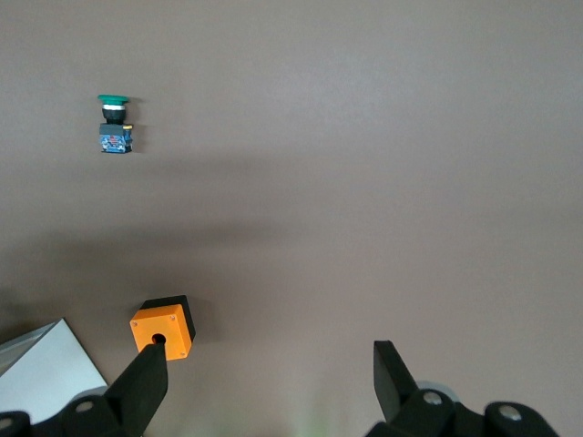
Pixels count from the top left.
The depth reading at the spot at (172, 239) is 56.4 centimeters.
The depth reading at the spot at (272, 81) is 50.6 centimeters.
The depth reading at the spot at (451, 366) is 64.7 centimeters.
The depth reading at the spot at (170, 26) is 48.2 centimeters.
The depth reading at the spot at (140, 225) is 55.6 centimeters.
